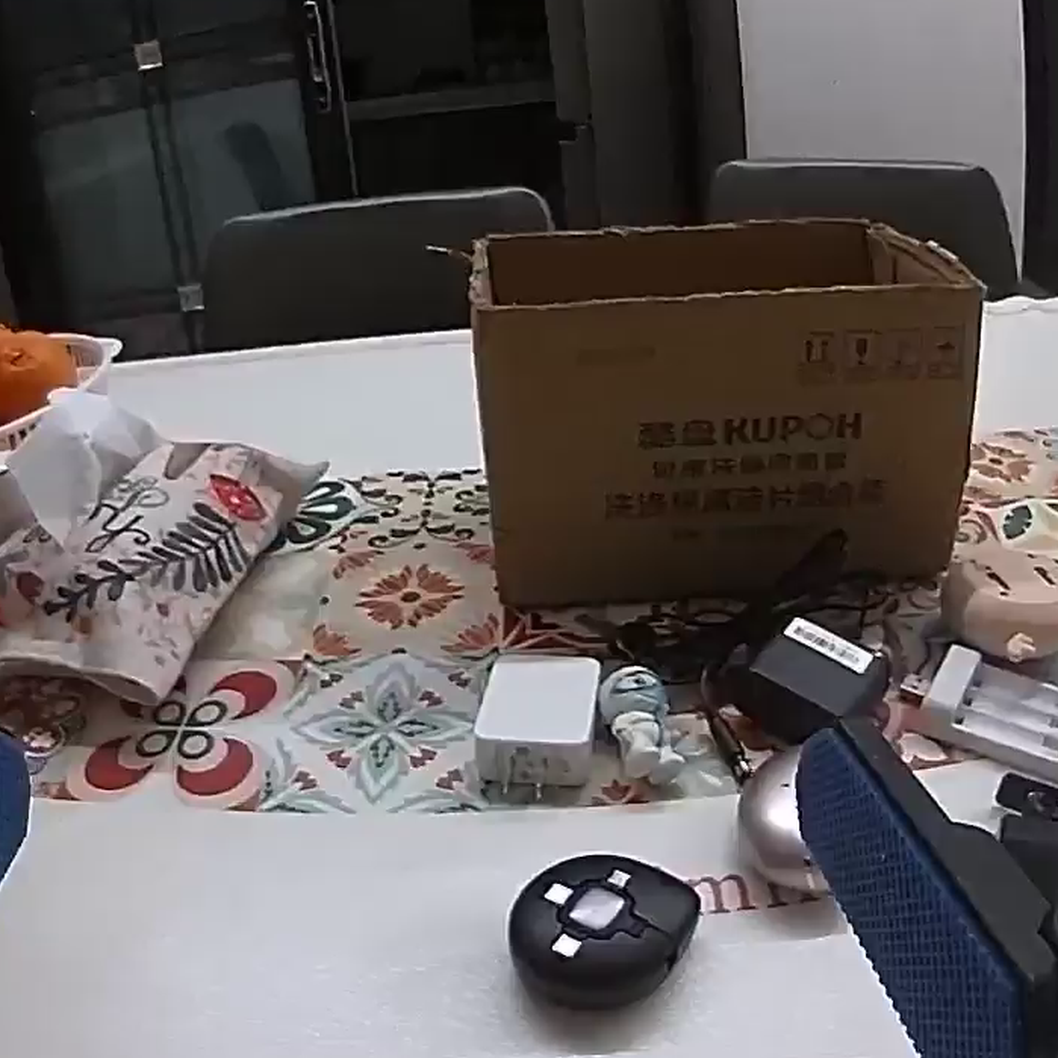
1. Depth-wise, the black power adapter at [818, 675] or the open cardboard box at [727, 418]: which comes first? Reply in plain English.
In the depth comparison of the black power adapter at [818, 675] and the open cardboard box at [727, 418], the closer one is the black power adapter.
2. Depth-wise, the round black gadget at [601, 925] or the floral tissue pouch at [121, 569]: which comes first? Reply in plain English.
In the depth comparison of the round black gadget at [601, 925] and the floral tissue pouch at [121, 569], the closer one is the round black gadget.
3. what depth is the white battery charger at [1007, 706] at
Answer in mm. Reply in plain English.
The camera is separated from the white battery charger at [1007, 706] by 315 millimetres.
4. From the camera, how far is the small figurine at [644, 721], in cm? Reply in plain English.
The small figurine at [644, 721] has a depth from the camera of 33.4 centimetres.
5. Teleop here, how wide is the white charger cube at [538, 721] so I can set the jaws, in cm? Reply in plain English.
The white charger cube at [538, 721] measures 4.6 centimetres across.
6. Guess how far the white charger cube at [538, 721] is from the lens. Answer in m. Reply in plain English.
The white charger cube at [538, 721] has a depth from the camera of 0.340 metres.
